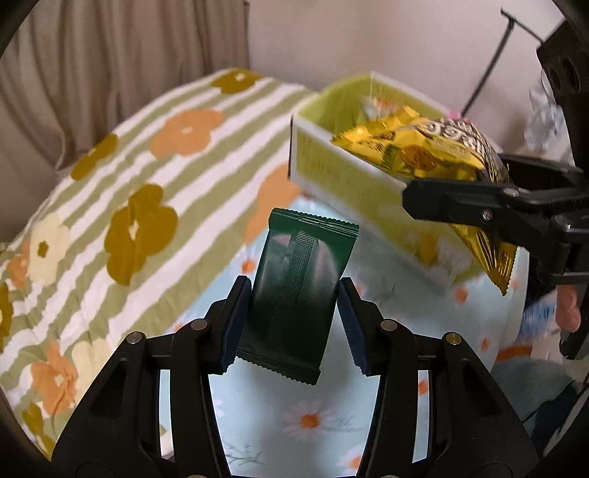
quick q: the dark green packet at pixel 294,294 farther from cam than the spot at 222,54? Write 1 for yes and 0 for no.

0

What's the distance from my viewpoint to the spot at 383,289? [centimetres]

Around 29.2 centimetres.

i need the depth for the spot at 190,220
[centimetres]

It's roughly 54.9 centimetres from the lens.

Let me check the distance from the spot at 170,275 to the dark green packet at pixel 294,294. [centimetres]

Just about 45.7 centimetres.

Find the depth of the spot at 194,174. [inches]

24.8 inches.

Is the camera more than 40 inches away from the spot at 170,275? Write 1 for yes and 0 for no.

0

